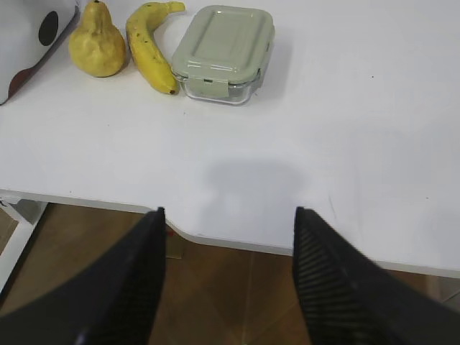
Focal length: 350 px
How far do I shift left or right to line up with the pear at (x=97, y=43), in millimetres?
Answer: left: 153 millimetres
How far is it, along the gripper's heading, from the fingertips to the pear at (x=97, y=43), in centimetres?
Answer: approx. 35.8 centimetres
